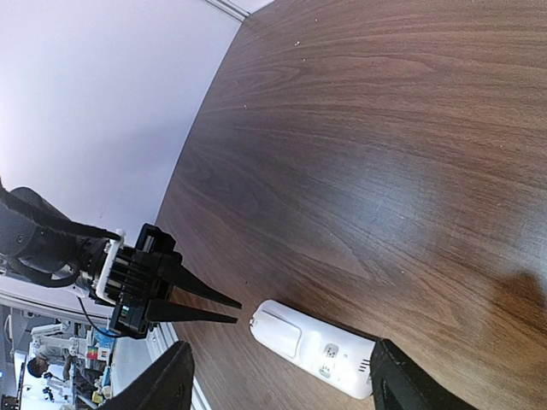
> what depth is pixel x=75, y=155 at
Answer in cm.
Pixel x=75, y=155 sits about 61.3 cm away.
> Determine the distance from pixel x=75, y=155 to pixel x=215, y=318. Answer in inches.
25.3 in
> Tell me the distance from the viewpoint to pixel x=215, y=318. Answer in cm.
It's 22.8 cm away.
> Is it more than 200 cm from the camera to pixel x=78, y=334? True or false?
False
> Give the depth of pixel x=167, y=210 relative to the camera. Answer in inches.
Looks like 25.9 in.
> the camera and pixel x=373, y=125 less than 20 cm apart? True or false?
False
